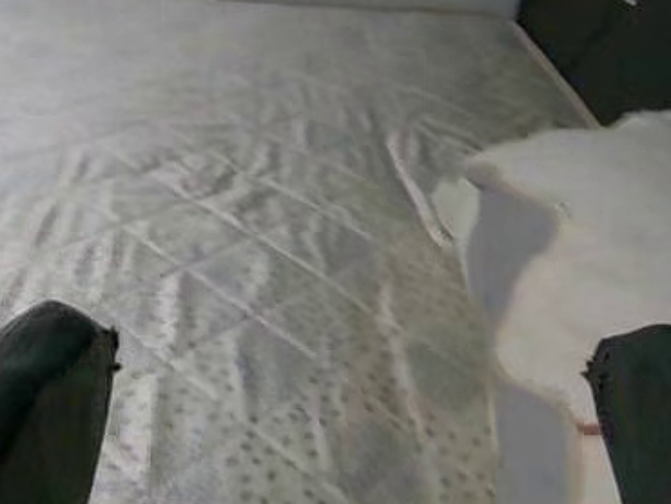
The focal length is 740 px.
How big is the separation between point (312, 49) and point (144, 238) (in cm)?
59.4

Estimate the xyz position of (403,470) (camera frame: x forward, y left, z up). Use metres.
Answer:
(0.549, -0.051, -0.165)

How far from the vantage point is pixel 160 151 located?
35.55 inches

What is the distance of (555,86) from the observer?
1198 mm

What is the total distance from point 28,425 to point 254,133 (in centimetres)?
92.0

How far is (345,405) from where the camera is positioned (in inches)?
23.49

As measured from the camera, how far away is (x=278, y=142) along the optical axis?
96.0 centimetres

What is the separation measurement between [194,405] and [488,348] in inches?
9.23

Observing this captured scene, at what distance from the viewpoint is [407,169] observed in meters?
0.940

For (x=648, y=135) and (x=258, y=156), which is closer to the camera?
(x=648, y=135)

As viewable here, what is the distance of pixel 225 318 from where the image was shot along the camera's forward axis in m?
0.664

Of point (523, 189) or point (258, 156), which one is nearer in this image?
point (523, 189)

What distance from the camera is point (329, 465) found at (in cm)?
54.3

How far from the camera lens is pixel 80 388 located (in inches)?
3.35

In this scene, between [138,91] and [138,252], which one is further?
[138,91]

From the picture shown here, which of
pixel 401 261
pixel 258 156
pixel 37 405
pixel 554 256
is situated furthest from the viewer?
pixel 258 156

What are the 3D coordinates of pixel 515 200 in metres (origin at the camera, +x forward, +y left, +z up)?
(0.660, -0.157, 0.044)

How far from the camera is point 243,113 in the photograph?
1017 mm

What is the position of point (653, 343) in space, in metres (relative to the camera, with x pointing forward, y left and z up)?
(0.095, -0.040, -0.012)

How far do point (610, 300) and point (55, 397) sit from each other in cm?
48.9

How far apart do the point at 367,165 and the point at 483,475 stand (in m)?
0.473

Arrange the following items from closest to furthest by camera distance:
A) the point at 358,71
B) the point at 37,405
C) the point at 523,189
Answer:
the point at 37,405
the point at 523,189
the point at 358,71

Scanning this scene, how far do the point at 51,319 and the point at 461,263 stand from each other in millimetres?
659
